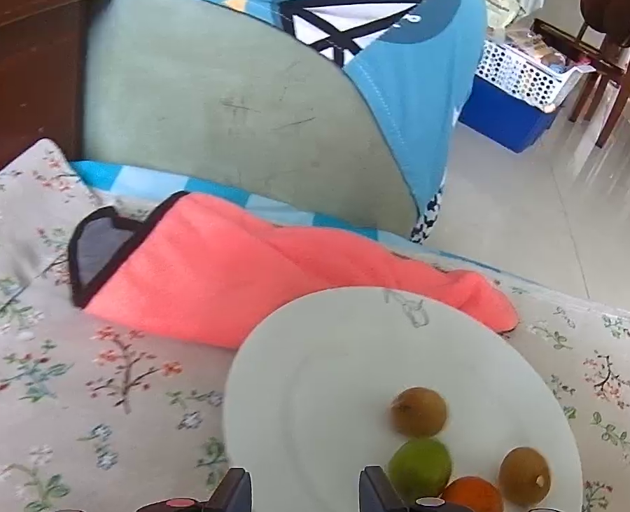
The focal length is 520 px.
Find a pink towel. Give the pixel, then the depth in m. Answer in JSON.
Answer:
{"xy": [273, 270], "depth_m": 0.317}

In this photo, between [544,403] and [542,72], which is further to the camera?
[542,72]

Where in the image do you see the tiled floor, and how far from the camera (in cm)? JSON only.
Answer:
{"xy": [621, 235], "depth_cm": 148.7}

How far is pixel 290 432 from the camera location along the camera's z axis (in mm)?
242

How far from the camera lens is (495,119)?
5.585 feet

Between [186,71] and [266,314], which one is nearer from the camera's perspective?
[266,314]

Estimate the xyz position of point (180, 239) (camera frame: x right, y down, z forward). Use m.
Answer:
(-0.080, -0.011, 0.305)

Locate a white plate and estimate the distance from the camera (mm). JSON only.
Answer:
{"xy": [327, 375], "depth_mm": 278}

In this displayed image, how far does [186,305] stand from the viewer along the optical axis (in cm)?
28.3

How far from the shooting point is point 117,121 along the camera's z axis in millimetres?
439

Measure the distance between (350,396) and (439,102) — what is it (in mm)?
237

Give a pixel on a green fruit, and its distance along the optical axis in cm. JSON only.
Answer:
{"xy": [418, 466], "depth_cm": 22.1}

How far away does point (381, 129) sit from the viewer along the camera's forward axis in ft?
1.302

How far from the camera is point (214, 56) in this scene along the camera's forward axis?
0.394m

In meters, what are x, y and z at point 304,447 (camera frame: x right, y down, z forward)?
(-0.005, 0.091, 0.238)

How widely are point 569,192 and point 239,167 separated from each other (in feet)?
4.840

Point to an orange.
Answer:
[475, 497]

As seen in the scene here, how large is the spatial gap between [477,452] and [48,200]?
33.1 centimetres

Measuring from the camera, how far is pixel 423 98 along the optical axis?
1.248 feet

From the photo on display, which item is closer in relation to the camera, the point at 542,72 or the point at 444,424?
the point at 444,424

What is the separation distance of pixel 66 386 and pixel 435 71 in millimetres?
324

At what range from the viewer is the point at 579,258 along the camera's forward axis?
1.243 m
